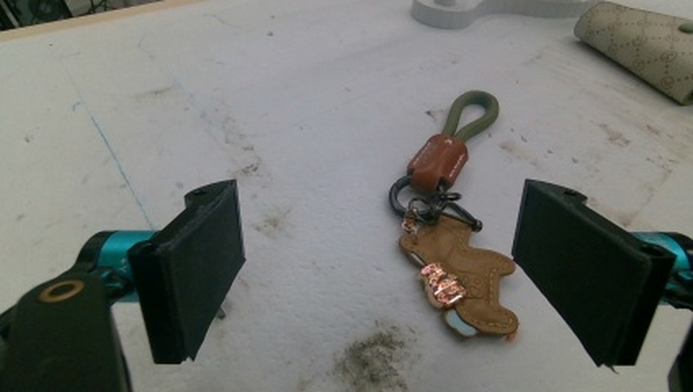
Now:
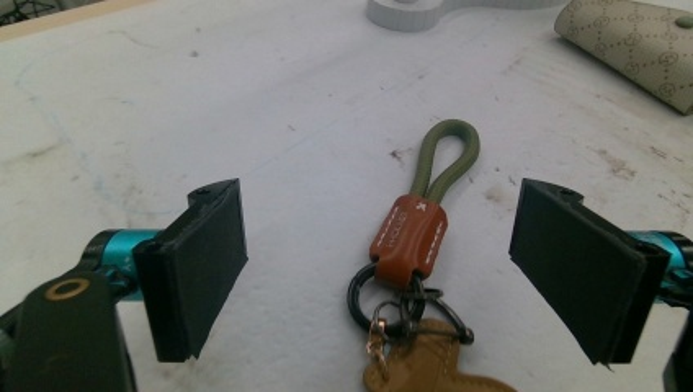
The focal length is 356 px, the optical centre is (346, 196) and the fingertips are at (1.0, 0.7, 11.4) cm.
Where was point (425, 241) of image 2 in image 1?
[450, 161]
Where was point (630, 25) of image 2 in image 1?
[638, 29]
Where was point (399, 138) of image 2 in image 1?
[433, 102]
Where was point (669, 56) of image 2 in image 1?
[669, 54]
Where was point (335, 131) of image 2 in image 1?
[382, 94]
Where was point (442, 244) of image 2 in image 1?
[463, 168]
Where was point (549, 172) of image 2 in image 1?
[556, 135]
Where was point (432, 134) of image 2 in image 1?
[460, 99]
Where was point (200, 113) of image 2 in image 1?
[276, 74]
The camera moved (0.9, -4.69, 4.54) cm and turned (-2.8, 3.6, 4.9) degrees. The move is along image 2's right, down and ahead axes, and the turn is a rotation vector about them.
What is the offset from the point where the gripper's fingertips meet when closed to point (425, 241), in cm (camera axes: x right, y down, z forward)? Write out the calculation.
In image 1: (450, 161)
Lens distortion: small
Corrected for the turn = (450, 161) rotated by (2.8, -3.6, -4.9) degrees = (423, 136)
Parallax in y = 136 - 241 = -105 px
Pixels from centre = 136 - 196 = -60 px
Depth = (focal length * move down - pixels from centre * move ahead) / parallax = (356 * (-4.69) - (-60) * 4.54) / (-105) = (-1669.64 - (-272.4)) / (-105) = -1397.24 / (-105) = 13.3 cm
Right of the camera = (x - centre x) * depth / focal length = (425 - 346) * 13.3 / 356 = 3.0 cm
Down from the camera = (y - centre y) * depth / focal length = (241 - 196) * 13.3 / 356 = 1.7 cm
From the fingertips = (right, down, depth) - fingertips = (3.0, 1.7, 13.3) - (1.0, 0.7, 11.4) = (2.0, 1.0, 1.9) cm
Between the fingers? no
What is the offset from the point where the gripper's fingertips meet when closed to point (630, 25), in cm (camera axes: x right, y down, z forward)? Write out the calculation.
In image 1: (638, 29)
Lens distortion: small
Corrected for the turn = (638, 29) rotated by (2.8, -3.6, -4.9) degrees = (594, -7)
Parallax in x = 594 - 630 = -36 px
Pixels from centre = 594 - 346 = 248 px
Depth = (focal length * move right - pixels from centre * move ahead) / parallax = (356 * 0.9 - 248 * 4.54) / (-36) = (320.4 - 1125.92) / (-36) = -805.52 / (-36) = 22.4 cm
Right of the camera: about 18.0 cm
Down from the camera: about -10.9 cm
From the fingertips = (right, down, depth) - fingertips = (18.0, -10.9, 22.4) - (1.0, 0.7, 11.4) = (17.0, -11.6, 11.0) cm
Between the fingers? no
